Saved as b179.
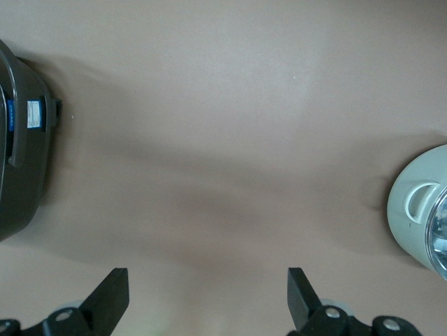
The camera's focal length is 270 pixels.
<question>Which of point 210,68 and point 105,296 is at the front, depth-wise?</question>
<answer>point 105,296</answer>
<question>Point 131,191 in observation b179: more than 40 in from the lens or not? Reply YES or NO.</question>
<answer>NO</answer>
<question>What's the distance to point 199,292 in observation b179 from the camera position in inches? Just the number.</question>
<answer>24.0</answer>
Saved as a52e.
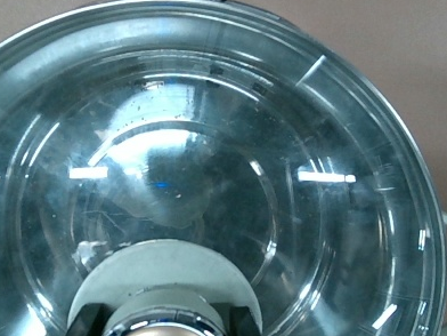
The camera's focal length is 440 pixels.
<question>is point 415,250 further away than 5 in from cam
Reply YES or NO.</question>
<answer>YES</answer>
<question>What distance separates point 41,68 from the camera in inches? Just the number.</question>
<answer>6.3</answer>
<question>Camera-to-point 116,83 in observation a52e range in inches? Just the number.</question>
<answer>6.7</answer>
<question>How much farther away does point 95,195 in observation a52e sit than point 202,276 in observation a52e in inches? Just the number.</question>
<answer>1.4</answer>
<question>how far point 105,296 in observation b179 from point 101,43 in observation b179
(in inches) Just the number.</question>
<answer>20.1</answer>
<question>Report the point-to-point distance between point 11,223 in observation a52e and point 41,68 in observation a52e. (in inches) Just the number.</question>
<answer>2.6</answer>
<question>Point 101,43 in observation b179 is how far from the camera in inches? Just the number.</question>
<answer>19.7</answer>
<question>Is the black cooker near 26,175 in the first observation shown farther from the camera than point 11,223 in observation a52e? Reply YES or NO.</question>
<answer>YES</answer>
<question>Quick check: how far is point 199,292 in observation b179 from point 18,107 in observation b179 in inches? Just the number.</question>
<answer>19.4</answer>
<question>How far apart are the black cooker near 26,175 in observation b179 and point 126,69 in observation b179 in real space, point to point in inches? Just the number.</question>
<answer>10.1</answer>
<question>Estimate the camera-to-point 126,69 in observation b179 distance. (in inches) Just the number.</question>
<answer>20.1</answer>
